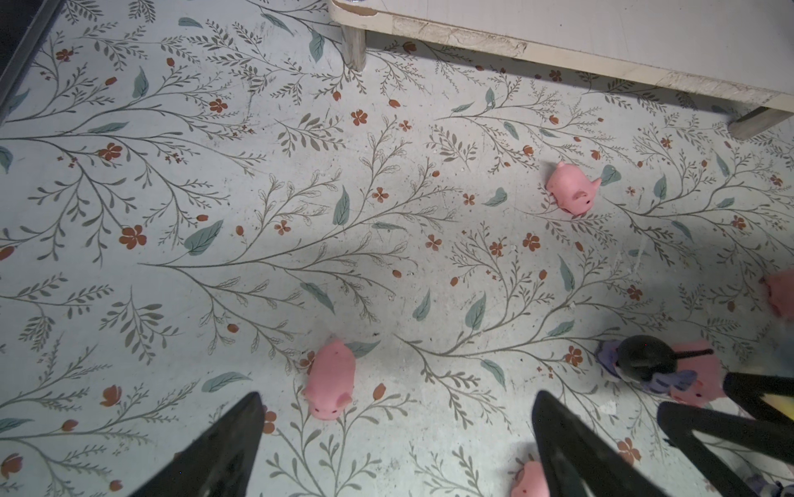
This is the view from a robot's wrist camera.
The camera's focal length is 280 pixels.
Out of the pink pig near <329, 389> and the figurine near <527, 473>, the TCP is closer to the pink pig.
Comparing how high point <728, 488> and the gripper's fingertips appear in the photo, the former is lower.
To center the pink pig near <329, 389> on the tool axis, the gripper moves 4.2 cm to the left and 6.9 cm down.
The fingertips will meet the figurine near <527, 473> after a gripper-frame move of 9.3 cm to the right, 13.1 cm down and 4.6 cm forward.
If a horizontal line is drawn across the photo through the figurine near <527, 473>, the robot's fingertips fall above it.
